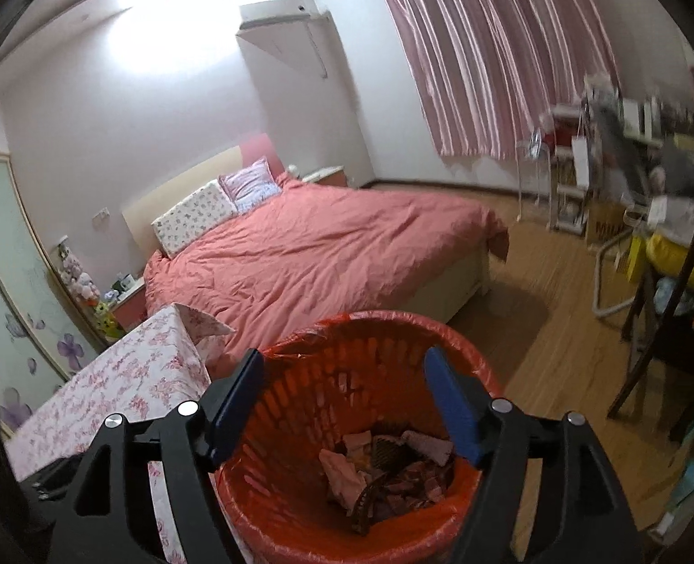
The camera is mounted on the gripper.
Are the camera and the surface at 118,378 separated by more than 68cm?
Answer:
no
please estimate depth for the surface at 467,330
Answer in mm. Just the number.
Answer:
1147
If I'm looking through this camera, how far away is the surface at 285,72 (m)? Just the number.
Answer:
2.223
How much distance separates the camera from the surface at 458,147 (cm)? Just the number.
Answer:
213.9
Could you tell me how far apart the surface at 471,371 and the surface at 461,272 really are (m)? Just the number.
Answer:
0.955
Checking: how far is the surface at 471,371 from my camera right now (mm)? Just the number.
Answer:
226
